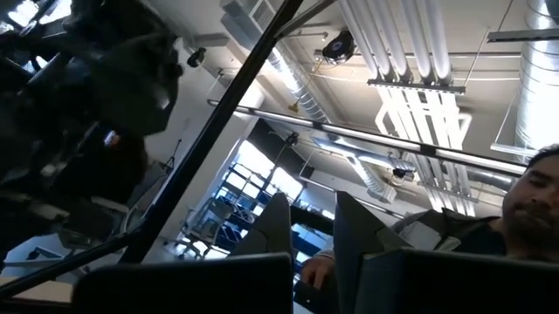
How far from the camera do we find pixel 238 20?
2805 millimetres

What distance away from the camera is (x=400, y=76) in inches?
88.01

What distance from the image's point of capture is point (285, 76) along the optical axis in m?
3.408

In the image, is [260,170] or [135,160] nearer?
[135,160]

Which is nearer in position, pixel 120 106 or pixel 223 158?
pixel 120 106

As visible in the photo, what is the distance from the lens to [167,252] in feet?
14.320

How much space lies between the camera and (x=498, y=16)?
189.2 cm

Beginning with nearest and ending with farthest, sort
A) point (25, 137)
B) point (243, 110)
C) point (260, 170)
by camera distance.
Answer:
point (25, 137) → point (243, 110) → point (260, 170)

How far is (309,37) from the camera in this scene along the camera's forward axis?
3.145m

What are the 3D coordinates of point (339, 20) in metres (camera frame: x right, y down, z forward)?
(0.557, -1.340, 2.706)

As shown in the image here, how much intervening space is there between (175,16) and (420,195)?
488.4cm

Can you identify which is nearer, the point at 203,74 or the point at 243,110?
the point at 243,110

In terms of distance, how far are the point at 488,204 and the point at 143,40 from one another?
175.74 inches

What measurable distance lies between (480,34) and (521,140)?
846mm

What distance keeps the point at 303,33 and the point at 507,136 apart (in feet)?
7.162

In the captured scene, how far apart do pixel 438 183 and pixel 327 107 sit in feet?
5.824

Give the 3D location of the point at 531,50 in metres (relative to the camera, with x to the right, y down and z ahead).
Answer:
(1.321, -0.580, 1.480)

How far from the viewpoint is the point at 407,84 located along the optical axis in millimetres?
2241

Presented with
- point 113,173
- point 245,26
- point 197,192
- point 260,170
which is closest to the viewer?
point 113,173

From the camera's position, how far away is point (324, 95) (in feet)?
12.597

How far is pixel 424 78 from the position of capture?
2091mm

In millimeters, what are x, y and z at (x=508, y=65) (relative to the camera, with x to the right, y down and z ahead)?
(1760, -728, 2166)

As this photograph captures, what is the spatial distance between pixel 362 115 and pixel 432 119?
1348mm
